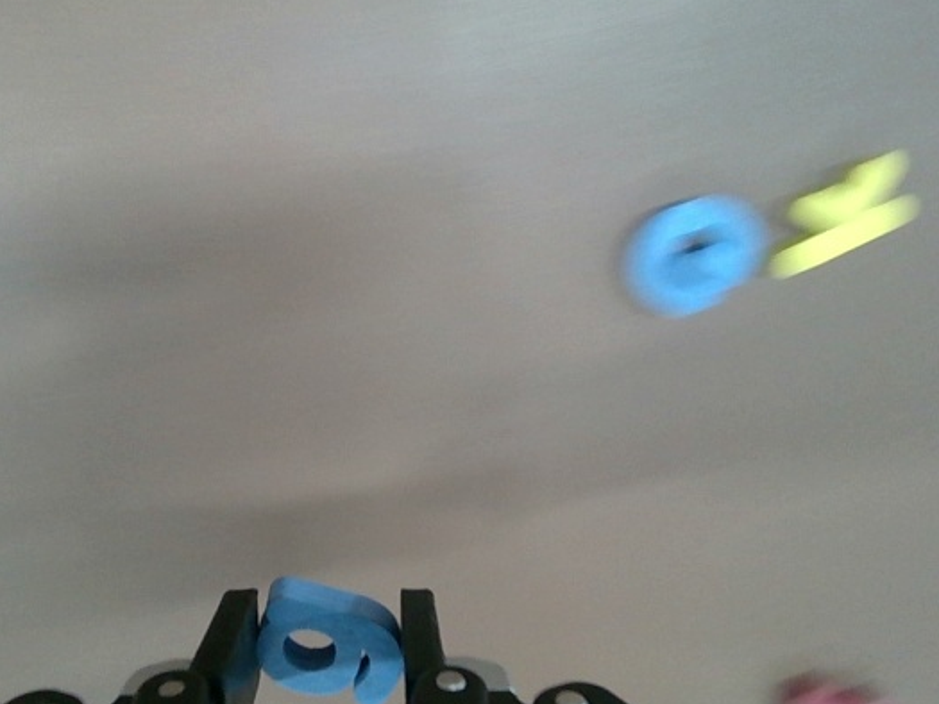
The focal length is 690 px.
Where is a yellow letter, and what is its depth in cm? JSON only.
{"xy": [843, 215], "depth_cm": 19.5}
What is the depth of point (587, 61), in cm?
18.7
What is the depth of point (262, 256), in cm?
20.1
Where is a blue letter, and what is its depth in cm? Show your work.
Position in the image: (333, 649)
Endpoints: (320, 693), (345, 592)
Span in pixels = sqrt((345 - 320)^2 + (693 - 592)^2) = 104 px
Real span: about 2.3 cm
Depth = focal length * real span / span in pixels = 690 * 2.3 / 104 = 15.3 cm
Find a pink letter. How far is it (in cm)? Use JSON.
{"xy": [829, 703], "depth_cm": 25.3}
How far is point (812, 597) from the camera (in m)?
0.244
